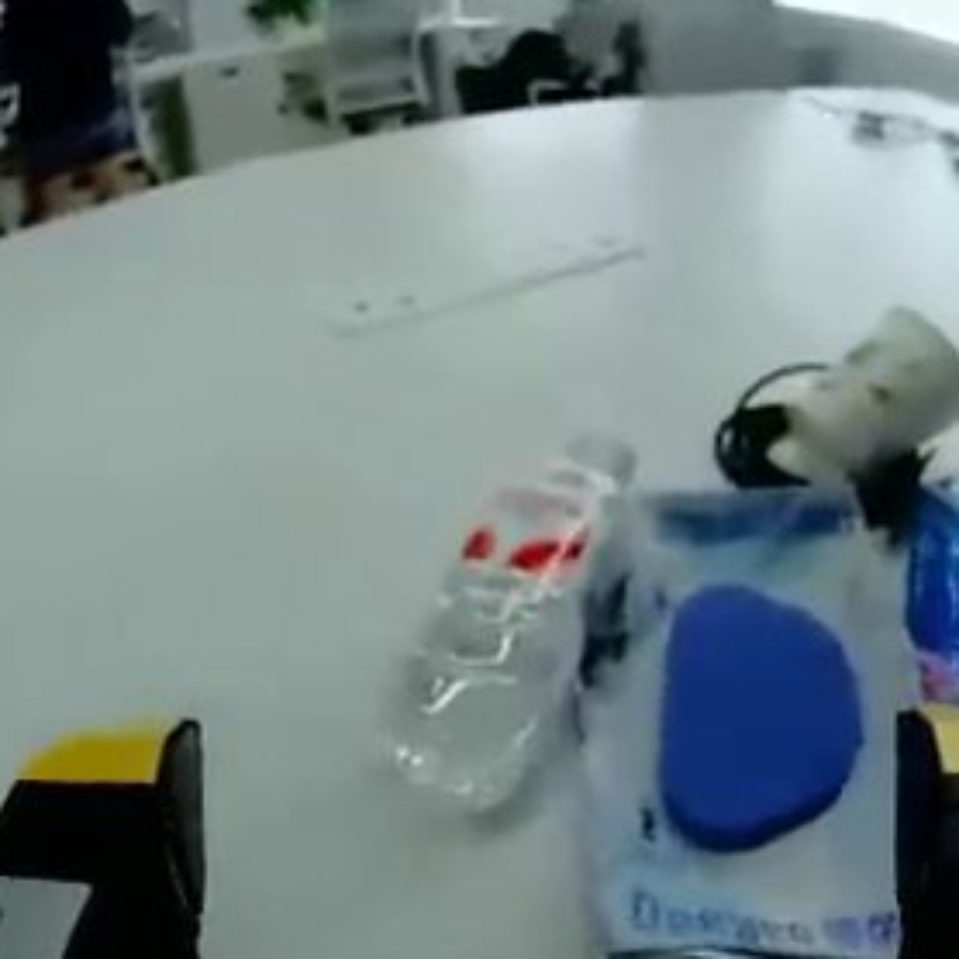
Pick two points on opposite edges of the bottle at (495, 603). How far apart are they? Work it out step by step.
True span ~ 5.2 cm
Opposite edges: (445, 580), (583, 644)
Span in pixels = sqrt((583 - 445)**2 + (644 - 580)**2) = 152 px
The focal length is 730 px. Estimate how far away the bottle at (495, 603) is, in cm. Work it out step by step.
Distance = focal length * true span / span in pixels = 730 * 5.2 / 152 = 25.0 cm
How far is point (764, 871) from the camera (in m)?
0.192
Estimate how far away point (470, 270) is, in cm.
58.9
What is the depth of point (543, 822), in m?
0.218
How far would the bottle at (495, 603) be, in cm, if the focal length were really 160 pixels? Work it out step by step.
Distance = focal length * true span / span in pixels = 160 * 5.2 / 152 = 5.5 cm
